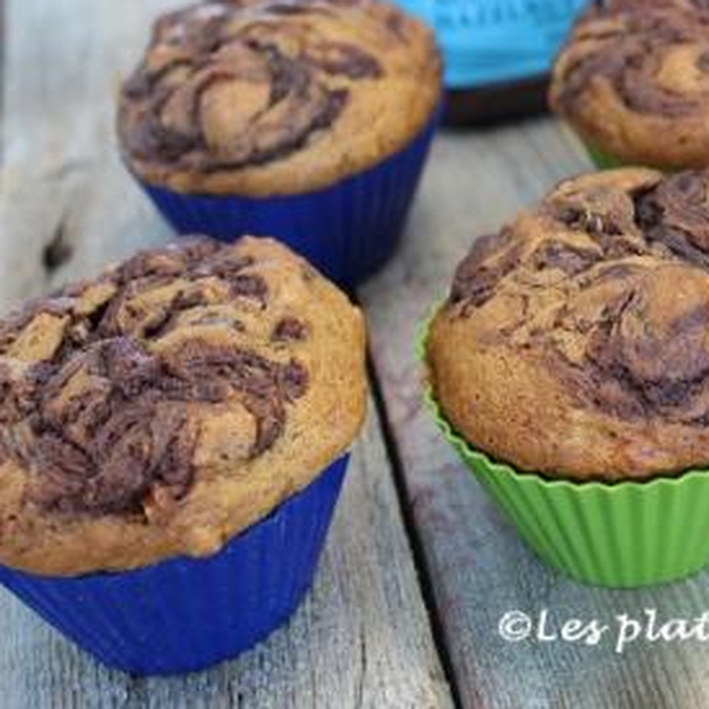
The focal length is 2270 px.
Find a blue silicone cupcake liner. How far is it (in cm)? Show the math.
Pixel: (319, 216)
Edge pixels: (172, 226), (410, 205)
Apparent span = sqrt((410 - 172)**2 + (226 - 205)**2) = 239 px
True span ~ 5.1 cm
Distance from the camera = focal length * true span / apparent span = 2270 * 5.1 / 239 = 48.4 cm
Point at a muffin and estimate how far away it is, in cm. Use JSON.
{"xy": [640, 360], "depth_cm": 39.6}
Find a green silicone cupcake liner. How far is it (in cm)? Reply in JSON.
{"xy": [632, 508], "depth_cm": 40.1}
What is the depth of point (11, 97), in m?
0.588
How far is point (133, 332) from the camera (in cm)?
40.8
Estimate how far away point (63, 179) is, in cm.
55.0
